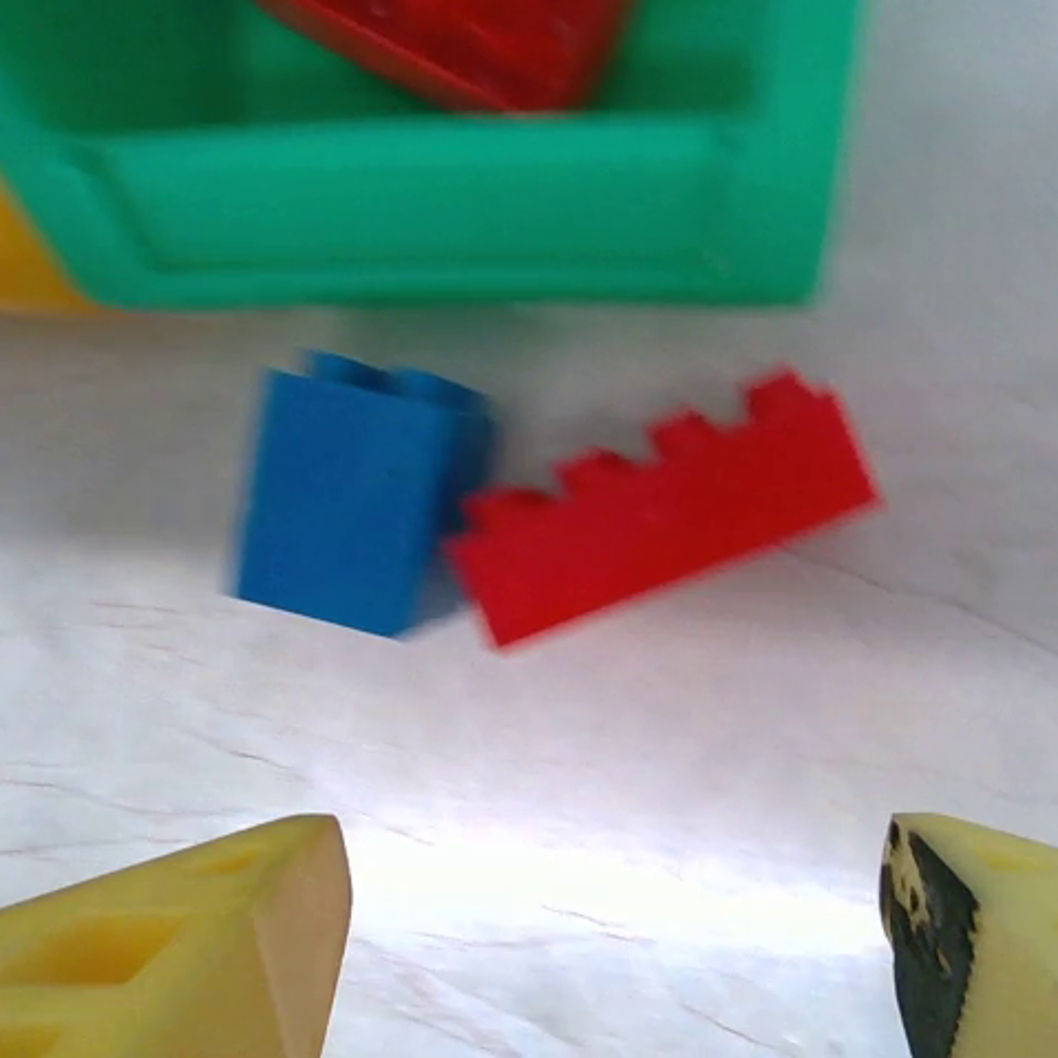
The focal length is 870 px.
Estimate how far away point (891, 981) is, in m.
0.16
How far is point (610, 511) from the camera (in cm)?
13.1
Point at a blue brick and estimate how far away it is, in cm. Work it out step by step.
Location: (372, 453)
Endpoints: (338, 621), (389, 372)
Size in the image = √((389 − 338)² + (621 − 372)²) = 254 px
Real size ≈ 4.2 cm
Distance = focal length × real size / size in the image = 870 × 4.2 / 254 = 14.4 cm
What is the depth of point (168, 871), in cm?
7.6
